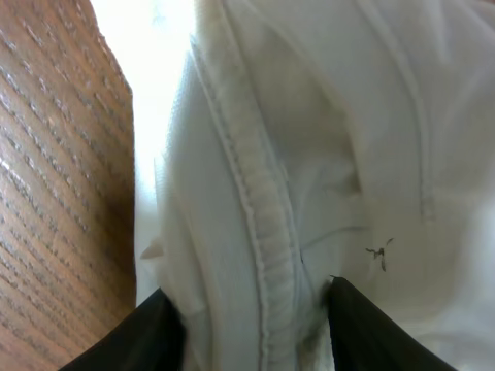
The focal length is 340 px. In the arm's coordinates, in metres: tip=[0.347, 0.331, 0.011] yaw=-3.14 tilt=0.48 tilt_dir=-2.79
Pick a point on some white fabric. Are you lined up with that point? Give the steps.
White fabric: pixel (360, 125)
Spot straight below the gripper: (251, 306)
Error right in the image ~ 0.027 m
Error up in the image ~ 0.051 m
Image right, in the arm's axes = (cos(yaw), sin(yaw)) = (cos(-3.14), sin(-3.14)) = (-1.000, -0.002)
Image up, in the arm's axes = (-sin(yaw), cos(yaw)) = (0.002, -1.000)
Move = error right * image right + error up * image up = 0.027 * (-1.000, -0.002) + 0.051 * (0.002, -1.000) = (-0.027, -0.051) m
New position = tip + move = (0.347, 0.331) + (-0.027, -0.051) = (0.320, 0.280) m
Length of the move = sqrt((-0.027)**2 + (-0.051)**2) = 0.058 m
Lined up (within 0.02 m)? 0.058 >= 0.02, so no
